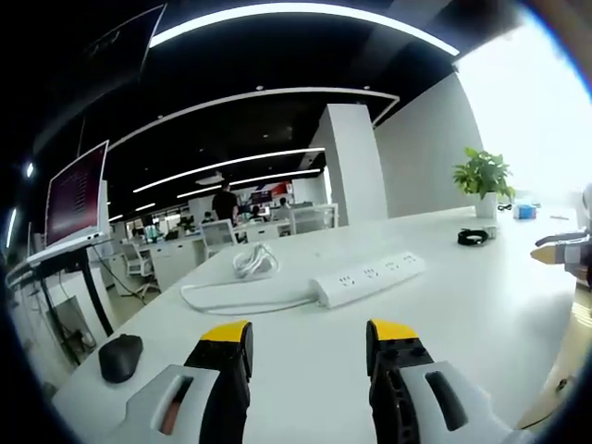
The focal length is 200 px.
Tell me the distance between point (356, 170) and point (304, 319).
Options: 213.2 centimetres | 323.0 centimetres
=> 323.0 centimetres
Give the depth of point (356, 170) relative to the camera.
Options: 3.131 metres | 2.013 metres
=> 3.131 metres
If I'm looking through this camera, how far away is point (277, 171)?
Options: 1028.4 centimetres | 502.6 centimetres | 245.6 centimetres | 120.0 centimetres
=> 502.6 centimetres
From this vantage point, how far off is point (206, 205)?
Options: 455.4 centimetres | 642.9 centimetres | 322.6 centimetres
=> 455.4 centimetres
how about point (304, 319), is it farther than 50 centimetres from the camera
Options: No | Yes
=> No
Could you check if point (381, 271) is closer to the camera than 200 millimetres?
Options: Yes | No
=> No
